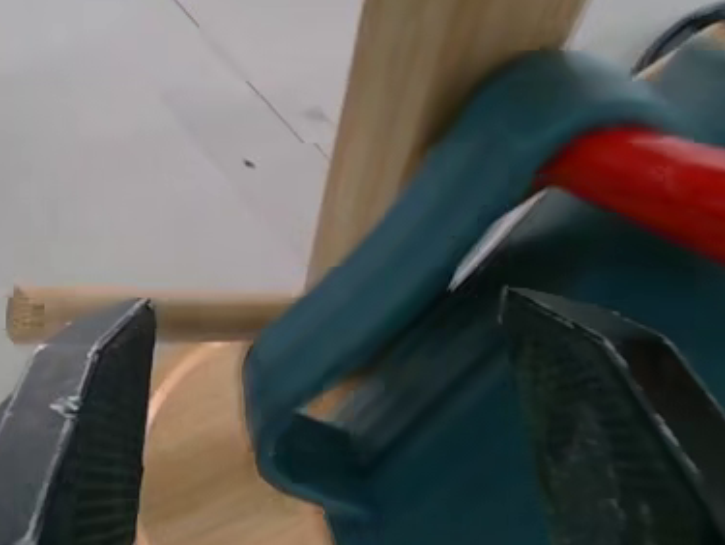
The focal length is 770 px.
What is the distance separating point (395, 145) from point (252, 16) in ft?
0.89

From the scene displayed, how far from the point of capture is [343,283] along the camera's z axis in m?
0.11

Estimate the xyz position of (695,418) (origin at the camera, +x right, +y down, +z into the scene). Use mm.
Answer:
(29, 13, 73)

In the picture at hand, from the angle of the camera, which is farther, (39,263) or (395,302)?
(39,263)

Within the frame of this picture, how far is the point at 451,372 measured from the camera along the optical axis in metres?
0.11

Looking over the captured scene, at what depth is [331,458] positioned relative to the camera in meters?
0.12

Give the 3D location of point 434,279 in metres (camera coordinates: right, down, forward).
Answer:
(0.009, 0.001, 0.102)

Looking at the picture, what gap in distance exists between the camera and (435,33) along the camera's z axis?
104 mm

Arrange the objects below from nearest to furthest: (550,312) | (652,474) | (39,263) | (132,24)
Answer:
(652,474) → (550,312) → (39,263) → (132,24)

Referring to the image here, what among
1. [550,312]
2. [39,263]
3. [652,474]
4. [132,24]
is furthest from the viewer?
[132,24]

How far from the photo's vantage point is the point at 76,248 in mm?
269

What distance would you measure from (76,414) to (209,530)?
165 mm

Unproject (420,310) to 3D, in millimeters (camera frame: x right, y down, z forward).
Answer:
(8, 5, 107)

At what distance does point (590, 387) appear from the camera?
82 mm

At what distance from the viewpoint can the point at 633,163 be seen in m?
0.09

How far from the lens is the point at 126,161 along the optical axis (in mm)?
296

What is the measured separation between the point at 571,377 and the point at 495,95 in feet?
0.13

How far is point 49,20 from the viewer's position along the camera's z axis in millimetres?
336

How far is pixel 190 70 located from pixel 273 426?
10.13 inches

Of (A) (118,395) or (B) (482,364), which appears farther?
(B) (482,364)

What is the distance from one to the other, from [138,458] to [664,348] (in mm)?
59

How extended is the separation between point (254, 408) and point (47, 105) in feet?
0.79

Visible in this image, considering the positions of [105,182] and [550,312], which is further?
[105,182]
